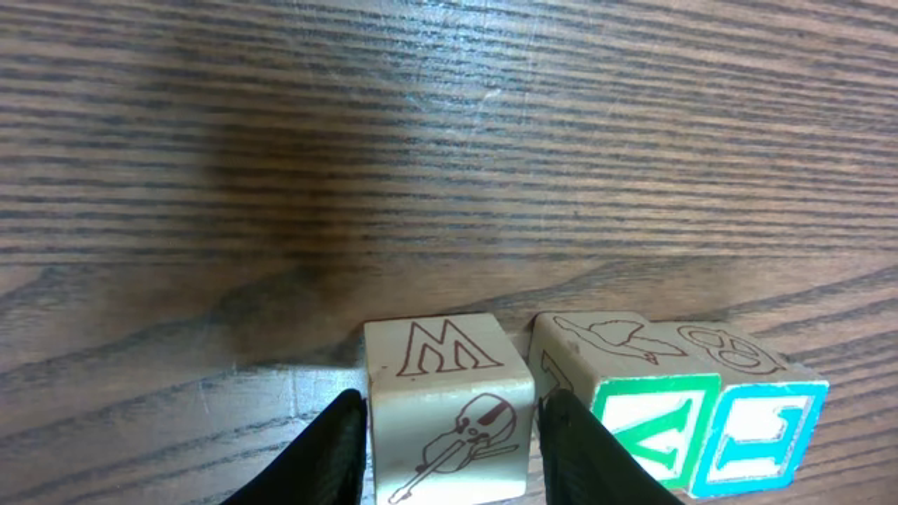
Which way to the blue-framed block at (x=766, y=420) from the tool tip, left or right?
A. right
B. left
A
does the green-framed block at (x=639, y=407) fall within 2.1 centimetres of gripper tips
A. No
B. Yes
A
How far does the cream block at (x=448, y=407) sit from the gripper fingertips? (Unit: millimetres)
17 millimetres
